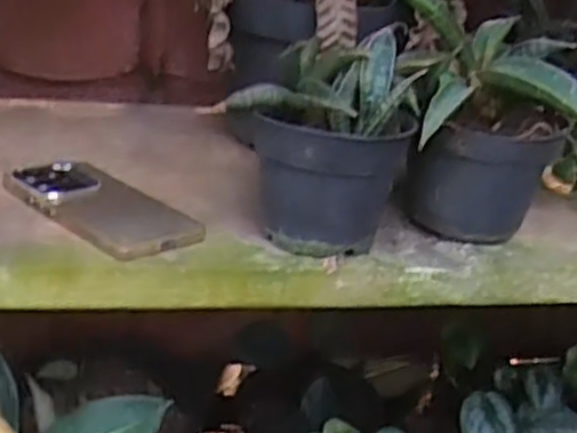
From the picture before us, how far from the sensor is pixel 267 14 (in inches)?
29.91

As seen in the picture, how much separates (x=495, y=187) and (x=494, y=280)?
0.232ft

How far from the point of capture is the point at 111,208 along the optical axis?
64.9cm

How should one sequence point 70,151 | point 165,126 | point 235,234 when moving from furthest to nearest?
point 165,126 > point 70,151 > point 235,234

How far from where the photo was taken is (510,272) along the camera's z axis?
65.0cm

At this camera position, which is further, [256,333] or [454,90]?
[256,333]

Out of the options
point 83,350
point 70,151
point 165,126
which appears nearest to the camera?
point 70,151

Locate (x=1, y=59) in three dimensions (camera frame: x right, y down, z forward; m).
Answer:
(-0.337, -0.184, 1.001)

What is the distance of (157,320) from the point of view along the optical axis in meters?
0.977

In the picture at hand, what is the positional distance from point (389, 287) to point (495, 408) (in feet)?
1.295

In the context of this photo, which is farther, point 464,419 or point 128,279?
point 464,419

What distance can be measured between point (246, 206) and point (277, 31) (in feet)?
0.573

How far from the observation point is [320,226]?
0.611 metres

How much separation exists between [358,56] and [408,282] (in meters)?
0.171

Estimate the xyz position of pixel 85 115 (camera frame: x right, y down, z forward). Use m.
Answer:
(-0.204, -0.101, 0.854)

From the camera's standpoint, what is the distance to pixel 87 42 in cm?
100.9

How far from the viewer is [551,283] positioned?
2.156 feet

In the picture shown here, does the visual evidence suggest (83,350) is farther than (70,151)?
Yes

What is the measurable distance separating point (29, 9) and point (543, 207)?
62.6 cm

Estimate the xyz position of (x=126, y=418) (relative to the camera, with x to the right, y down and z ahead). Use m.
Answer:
(-0.101, 0.126, 0.530)

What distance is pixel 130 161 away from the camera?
757 millimetres

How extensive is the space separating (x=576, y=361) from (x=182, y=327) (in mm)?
455

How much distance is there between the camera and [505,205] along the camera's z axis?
0.658 m
